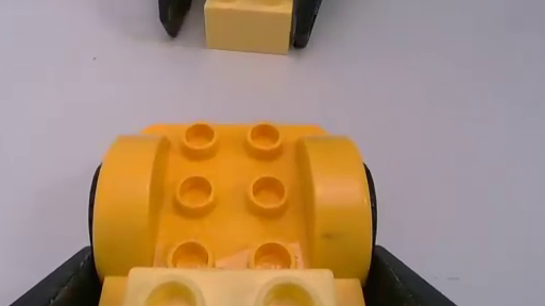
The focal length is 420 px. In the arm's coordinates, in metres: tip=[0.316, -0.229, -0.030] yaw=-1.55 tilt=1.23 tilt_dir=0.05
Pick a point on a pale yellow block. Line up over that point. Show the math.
Pale yellow block: at (249, 5)
Spot straight below the gripper: (228, 271)
Gap right in the picture ≈ 0.010 m
Gap up in the picture ≈ 0.092 m
Picture right, in the arm's axes = (cos(yaw), sin(yaw)) = (cos(-1.55), sin(-1.55)) = (0.021, -1.000)
Picture up, in the arm's axes = (-sin(yaw), cos(yaw)) = (1.000, 0.021)
Move = gap right * picture right + gap up * picture up = 0.010 * (0.021, -1.000) + 0.092 * (1.000, 0.021) = (0.092, -0.008) m
New position = tip + move = (0.316, -0.229) + (0.092, -0.008) = (0.408, -0.237) m
Distance to move = sqrt(0.092^2 + (-0.008)^2) = 0.092 m
Lined up to begin with (within 0.02 m)? 0.092 >= 0.02, so no
